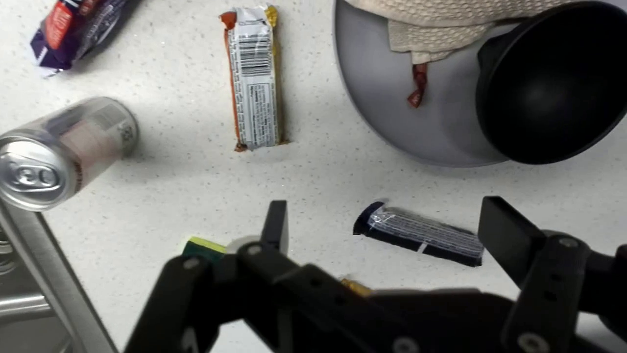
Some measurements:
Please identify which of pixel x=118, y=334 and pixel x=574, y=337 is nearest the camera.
pixel x=574, y=337
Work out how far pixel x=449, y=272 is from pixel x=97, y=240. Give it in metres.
0.391 m
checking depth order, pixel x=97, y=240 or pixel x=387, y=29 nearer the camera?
pixel x=387, y=29
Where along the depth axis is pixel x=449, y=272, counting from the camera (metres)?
0.416 m
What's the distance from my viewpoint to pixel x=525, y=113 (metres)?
0.314 m
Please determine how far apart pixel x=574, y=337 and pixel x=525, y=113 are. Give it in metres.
0.283 m
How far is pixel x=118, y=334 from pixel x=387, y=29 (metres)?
0.458 m
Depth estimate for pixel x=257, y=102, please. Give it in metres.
0.307 m
